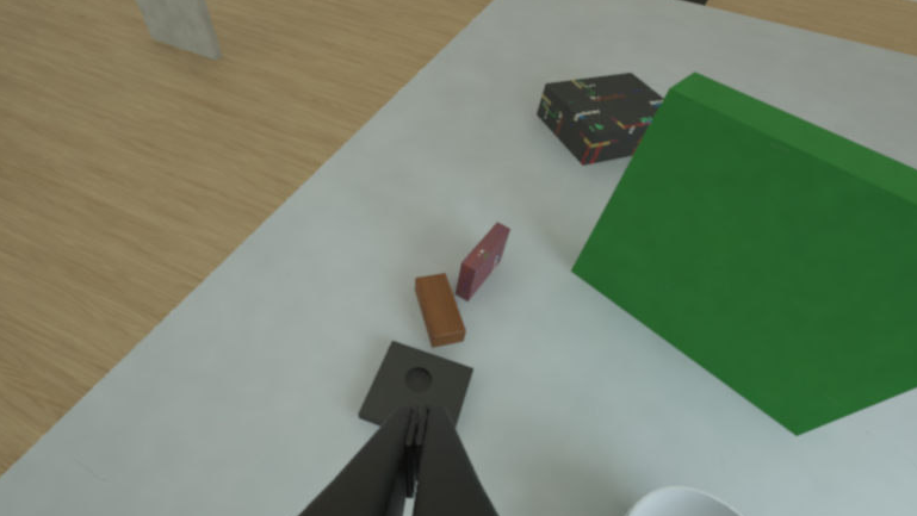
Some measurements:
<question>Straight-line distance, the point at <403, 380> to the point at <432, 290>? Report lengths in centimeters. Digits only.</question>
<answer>8</answer>
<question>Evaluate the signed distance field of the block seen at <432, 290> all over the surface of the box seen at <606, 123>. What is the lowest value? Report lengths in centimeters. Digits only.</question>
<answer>24</answer>
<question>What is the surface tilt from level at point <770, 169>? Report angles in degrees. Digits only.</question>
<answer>90</answer>
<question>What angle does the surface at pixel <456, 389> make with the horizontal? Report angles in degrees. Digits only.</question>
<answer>0</answer>
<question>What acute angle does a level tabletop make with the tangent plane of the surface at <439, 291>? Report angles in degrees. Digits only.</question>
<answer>0</answer>
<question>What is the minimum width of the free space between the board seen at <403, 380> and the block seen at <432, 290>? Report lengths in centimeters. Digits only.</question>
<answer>1</answer>
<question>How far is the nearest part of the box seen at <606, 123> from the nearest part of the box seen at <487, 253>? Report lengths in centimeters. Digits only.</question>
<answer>19</answer>
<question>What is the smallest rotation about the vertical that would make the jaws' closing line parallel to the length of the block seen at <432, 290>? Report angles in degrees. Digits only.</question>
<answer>75</answer>
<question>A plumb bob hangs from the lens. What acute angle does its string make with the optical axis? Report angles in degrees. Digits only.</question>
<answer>41</answer>
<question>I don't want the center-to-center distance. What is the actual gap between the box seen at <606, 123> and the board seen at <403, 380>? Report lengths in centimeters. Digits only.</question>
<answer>30</answer>
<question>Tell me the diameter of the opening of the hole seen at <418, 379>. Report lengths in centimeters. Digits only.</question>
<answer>2</answer>
